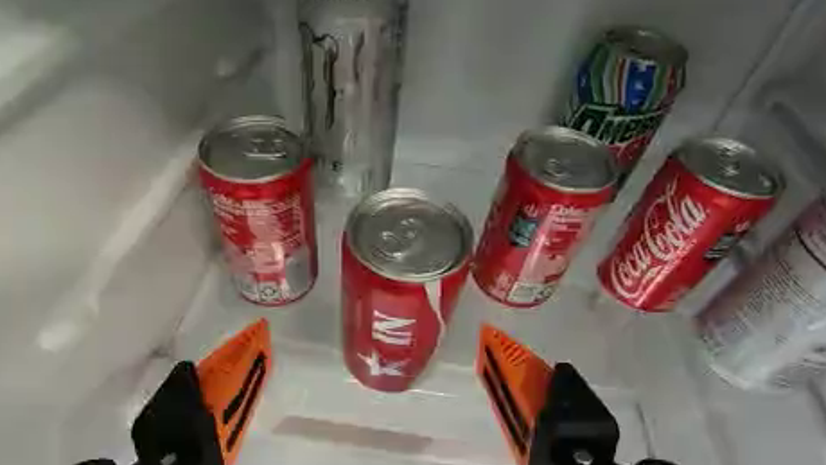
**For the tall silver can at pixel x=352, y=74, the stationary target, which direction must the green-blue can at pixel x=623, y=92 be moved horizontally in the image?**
Left.

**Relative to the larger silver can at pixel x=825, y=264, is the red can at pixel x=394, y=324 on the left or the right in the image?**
Left.

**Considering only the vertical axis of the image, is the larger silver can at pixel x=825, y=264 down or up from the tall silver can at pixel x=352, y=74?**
Down.

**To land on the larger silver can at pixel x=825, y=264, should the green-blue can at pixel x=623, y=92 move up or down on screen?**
Down.

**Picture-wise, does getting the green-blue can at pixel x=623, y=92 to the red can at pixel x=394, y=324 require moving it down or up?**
Down.

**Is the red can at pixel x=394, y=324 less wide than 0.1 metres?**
Yep.

